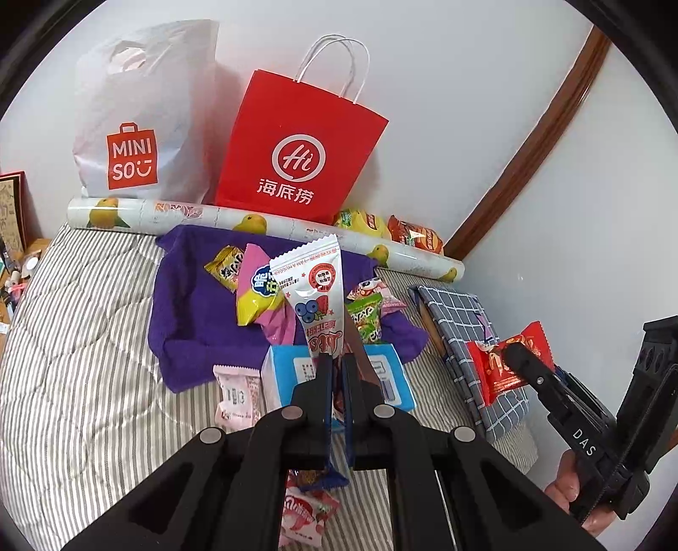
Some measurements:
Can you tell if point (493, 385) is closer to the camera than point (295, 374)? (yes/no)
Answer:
Yes
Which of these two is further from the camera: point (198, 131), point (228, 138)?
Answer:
point (228, 138)
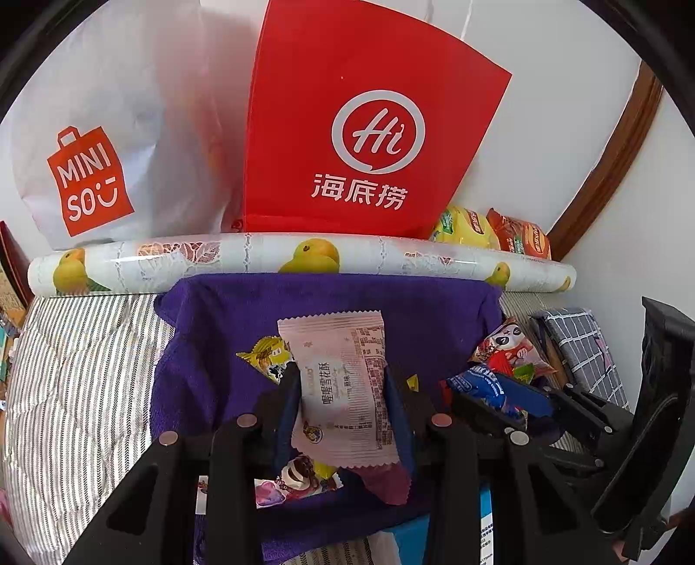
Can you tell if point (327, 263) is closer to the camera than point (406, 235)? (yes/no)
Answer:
Yes
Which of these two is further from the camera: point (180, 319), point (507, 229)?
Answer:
point (507, 229)
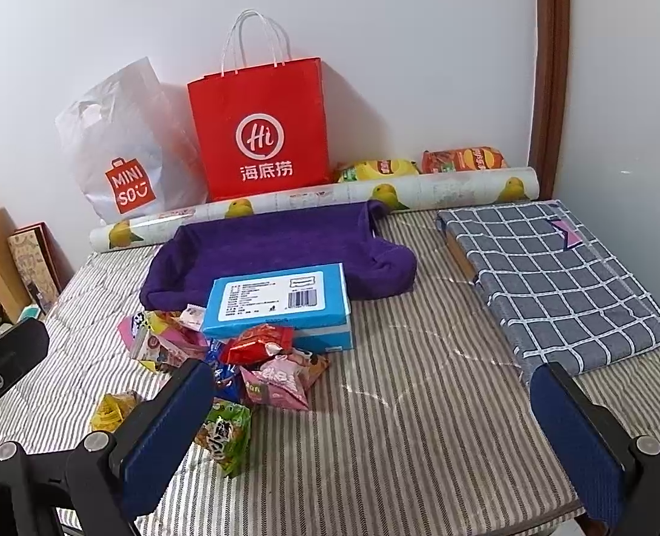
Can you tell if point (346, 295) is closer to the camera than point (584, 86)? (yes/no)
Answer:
Yes
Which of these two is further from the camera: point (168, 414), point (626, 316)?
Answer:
point (626, 316)
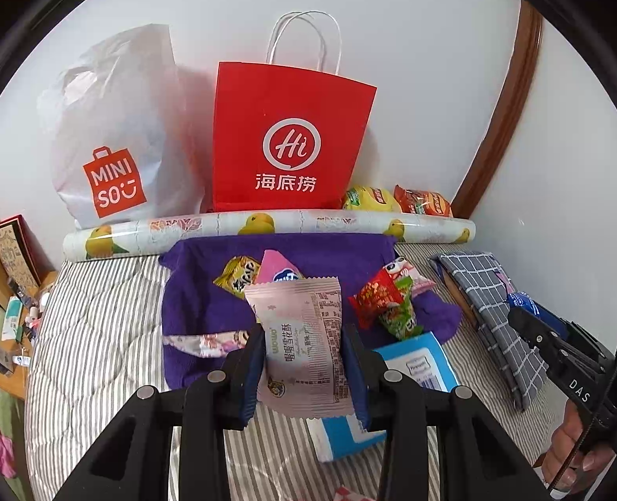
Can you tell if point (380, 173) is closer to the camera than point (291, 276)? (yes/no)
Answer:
No
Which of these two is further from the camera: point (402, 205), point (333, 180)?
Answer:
point (402, 205)
